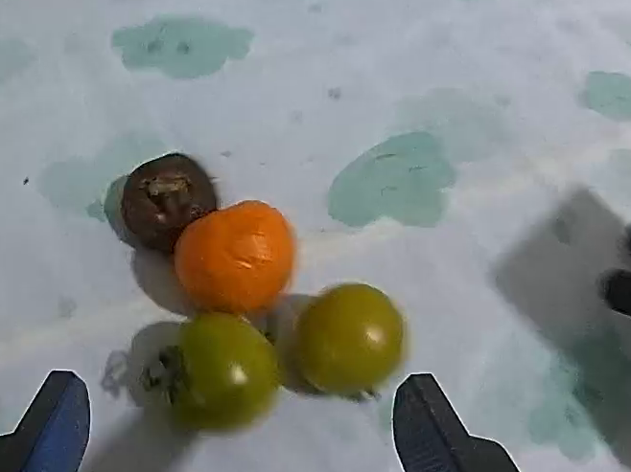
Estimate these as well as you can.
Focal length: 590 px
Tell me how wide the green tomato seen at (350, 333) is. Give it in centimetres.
Around 3.4 centimetres across.
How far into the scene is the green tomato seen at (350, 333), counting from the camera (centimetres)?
Somewhere near 17.3 centimetres.
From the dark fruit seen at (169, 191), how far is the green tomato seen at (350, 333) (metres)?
~0.079 metres
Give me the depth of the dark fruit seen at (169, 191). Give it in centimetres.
20.4 centimetres from the camera.
